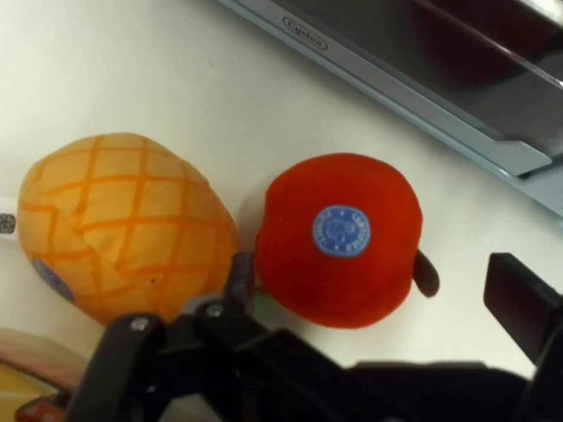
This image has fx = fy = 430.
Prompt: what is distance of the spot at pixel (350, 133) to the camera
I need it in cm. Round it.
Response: about 25 centimetres

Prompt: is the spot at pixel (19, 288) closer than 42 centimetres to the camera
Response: yes

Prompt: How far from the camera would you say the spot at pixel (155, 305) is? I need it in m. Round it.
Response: about 0.17 metres

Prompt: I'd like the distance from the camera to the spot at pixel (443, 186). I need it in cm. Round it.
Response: about 25 centimetres

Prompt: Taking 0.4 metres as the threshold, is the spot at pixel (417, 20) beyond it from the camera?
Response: no

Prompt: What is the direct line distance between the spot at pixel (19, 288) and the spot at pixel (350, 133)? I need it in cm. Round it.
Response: about 21 centimetres

